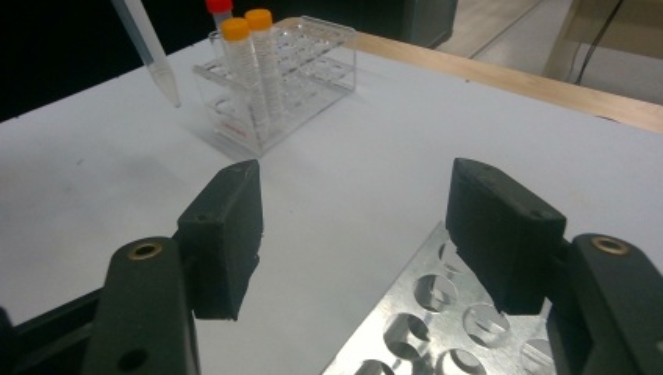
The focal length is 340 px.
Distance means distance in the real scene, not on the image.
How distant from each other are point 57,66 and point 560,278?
3.401 feet

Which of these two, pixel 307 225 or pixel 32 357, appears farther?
pixel 307 225

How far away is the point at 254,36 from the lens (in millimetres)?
278

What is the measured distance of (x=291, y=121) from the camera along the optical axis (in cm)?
36.2

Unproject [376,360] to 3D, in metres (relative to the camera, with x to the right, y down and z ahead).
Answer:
(0.017, 0.066, 0.130)

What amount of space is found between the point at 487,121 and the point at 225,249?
13.81 inches

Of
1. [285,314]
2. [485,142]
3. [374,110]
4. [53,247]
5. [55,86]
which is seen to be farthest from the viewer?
[55,86]

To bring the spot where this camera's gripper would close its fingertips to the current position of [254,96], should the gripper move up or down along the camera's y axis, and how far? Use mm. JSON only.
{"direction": "up", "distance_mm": 87}

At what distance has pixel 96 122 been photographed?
1.291 feet

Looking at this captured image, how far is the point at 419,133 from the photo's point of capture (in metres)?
0.350

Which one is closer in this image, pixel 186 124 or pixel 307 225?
pixel 307 225

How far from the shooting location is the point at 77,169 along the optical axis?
0.335 meters

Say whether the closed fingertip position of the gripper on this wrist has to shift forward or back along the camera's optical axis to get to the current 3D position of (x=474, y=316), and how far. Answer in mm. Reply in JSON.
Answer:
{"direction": "forward", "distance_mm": 28}

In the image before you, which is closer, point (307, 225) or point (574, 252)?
point (574, 252)

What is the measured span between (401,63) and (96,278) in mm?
415

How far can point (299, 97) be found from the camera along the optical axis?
13.90 inches

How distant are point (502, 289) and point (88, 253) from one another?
0.964 ft

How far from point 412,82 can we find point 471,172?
36.0 cm

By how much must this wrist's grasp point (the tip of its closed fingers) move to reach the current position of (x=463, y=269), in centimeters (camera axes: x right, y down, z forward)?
(5.5, 3.3, 5.0)

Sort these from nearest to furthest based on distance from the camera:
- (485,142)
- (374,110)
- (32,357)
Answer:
(32,357) → (485,142) → (374,110)

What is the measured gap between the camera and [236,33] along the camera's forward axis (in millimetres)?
261

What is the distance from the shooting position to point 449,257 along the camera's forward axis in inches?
6.60

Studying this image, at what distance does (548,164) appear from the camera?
0.308 m

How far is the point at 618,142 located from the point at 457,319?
30.5cm

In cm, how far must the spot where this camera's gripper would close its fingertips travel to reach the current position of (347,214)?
16.6

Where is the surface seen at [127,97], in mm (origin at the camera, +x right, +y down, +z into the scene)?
(-260, -115, 432)

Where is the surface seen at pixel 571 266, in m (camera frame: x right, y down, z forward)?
(0.048, 0.016, 0.068)
